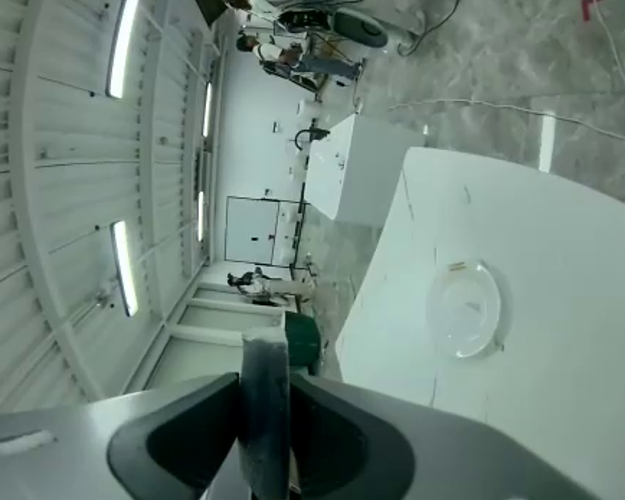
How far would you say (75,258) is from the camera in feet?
4.729

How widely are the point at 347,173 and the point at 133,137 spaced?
116.26 inches

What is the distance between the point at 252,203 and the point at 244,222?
393mm

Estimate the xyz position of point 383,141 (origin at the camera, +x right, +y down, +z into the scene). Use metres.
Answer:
(0.548, -0.803, 1.574)

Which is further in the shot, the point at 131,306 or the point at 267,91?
the point at 267,91

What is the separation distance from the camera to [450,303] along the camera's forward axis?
0.384 meters

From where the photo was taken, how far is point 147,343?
9.411 ft

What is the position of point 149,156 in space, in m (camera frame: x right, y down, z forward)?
(-2.329, -1.459, 2.546)

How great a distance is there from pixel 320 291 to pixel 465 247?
3576mm

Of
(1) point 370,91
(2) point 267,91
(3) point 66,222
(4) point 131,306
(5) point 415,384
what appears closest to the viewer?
(5) point 415,384

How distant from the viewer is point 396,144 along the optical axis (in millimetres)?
1594

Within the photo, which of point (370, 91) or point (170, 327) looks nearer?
point (370, 91)

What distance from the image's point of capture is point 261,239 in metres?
4.096

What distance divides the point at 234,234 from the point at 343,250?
2.113 m

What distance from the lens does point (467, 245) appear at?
37.4 cm

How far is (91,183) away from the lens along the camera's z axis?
1.595 m

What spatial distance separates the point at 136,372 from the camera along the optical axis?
2442mm

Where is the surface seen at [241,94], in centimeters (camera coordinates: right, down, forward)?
(-152.7, -374.9, 446.3)

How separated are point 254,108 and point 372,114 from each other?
11.202 ft

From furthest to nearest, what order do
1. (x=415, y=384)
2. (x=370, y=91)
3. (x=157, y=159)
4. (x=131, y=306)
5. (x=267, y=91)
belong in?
(x=267, y=91)
(x=157, y=159)
(x=370, y=91)
(x=131, y=306)
(x=415, y=384)

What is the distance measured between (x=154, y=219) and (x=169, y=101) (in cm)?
227.3

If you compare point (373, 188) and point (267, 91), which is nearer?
point (373, 188)

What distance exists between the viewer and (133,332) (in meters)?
2.596
